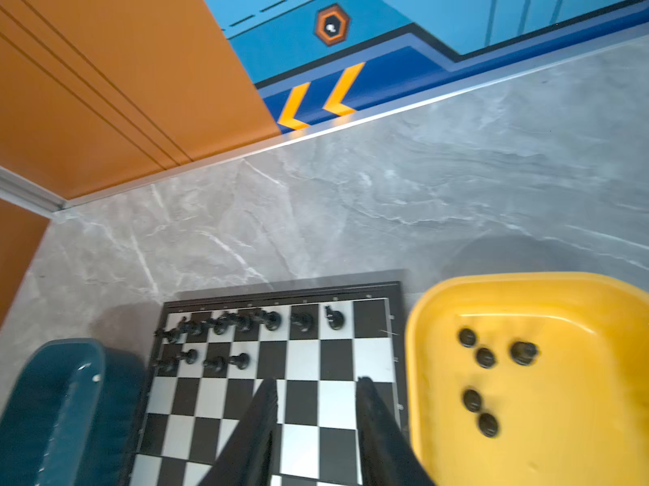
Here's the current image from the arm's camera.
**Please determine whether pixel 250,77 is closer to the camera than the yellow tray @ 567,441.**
no

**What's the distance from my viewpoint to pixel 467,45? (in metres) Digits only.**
0.365

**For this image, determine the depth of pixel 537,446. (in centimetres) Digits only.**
21.7

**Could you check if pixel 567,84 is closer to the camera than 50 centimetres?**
yes

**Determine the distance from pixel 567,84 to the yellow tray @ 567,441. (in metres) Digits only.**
0.348

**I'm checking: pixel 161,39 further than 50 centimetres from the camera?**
no

